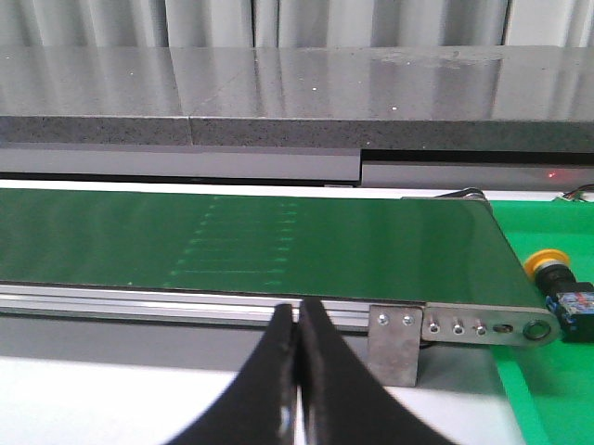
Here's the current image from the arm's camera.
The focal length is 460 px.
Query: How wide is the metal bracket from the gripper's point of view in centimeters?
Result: approx. 3.3 centimeters
